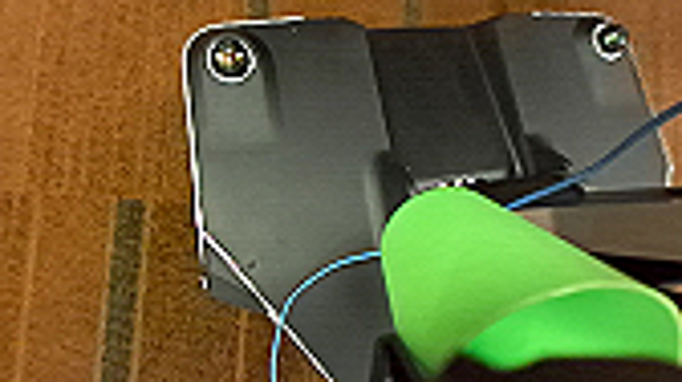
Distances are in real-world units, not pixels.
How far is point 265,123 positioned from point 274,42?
101 mm

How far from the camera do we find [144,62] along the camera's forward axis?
2.154 feet

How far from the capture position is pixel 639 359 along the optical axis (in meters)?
0.082

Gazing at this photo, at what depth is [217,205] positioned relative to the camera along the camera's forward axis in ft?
1.255

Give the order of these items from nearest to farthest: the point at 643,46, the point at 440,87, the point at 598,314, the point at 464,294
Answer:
the point at 464,294 → the point at 598,314 → the point at 440,87 → the point at 643,46

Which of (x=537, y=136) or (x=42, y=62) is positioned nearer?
(x=537, y=136)

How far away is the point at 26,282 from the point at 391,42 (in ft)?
2.235

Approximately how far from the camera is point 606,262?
0.775 feet

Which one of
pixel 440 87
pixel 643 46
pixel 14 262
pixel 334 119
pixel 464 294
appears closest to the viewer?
pixel 464 294

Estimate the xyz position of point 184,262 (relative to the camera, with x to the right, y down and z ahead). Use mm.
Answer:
(-273, 124, 645)

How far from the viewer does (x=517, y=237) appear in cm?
13.3

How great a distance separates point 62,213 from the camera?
2.013 ft

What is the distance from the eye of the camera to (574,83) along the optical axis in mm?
516

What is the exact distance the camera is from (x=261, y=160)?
1.312 ft

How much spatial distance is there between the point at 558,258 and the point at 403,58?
16.26 inches

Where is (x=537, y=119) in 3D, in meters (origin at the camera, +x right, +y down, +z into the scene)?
(0.264, -0.096, 0.493)

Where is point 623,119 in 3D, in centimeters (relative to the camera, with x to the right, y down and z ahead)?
(40.2, -10.2, 52.4)

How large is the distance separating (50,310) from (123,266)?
12.8 centimetres

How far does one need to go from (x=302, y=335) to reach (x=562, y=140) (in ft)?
1.374

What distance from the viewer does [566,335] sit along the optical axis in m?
0.161

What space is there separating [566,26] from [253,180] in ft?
1.619

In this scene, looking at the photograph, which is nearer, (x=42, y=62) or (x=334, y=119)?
(x=334, y=119)
